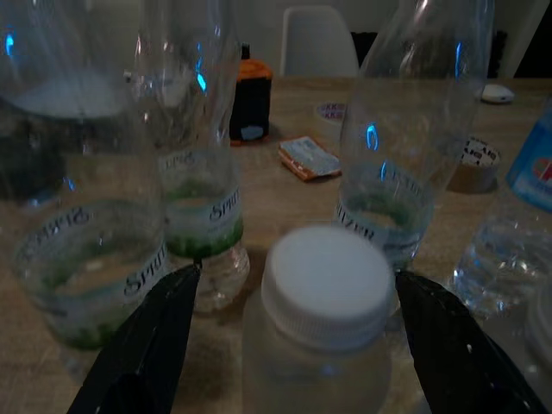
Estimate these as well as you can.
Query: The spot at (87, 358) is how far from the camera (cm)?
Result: 17.2 cm
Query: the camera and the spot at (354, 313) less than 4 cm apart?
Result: Nope
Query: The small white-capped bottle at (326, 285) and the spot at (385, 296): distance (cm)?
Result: 1.7 cm
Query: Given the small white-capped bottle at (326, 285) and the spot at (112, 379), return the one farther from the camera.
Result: The small white-capped bottle at (326, 285)
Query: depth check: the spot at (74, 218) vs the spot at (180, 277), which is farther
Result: The spot at (74, 218)
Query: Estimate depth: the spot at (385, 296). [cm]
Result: 9.5 cm
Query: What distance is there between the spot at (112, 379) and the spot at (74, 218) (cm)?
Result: 8.7 cm
